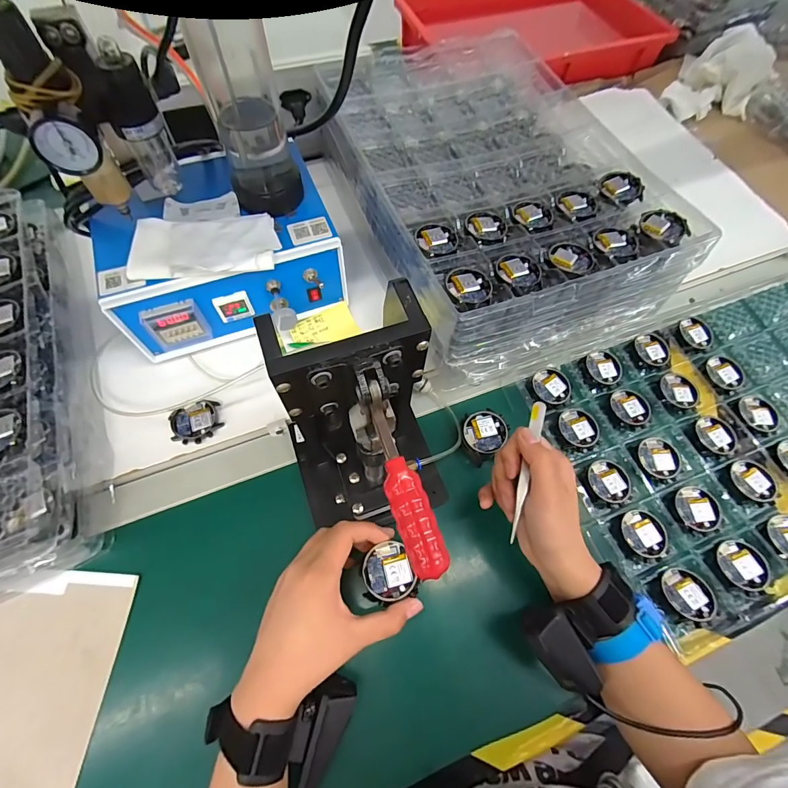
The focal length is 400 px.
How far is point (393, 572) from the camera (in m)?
0.32
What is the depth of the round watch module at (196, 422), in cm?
42.4
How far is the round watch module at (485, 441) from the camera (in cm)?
41.4
